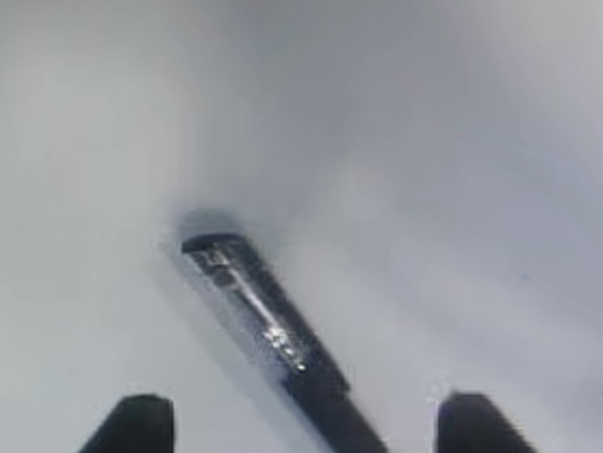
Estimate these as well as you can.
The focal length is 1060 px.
pixel column 287, row 102 observed depth: 23.9 centimetres
pixel column 178, row 159 range from camera: 23.4 centimetres
pixel column 463, row 29 depth value: 24.8 centimetres
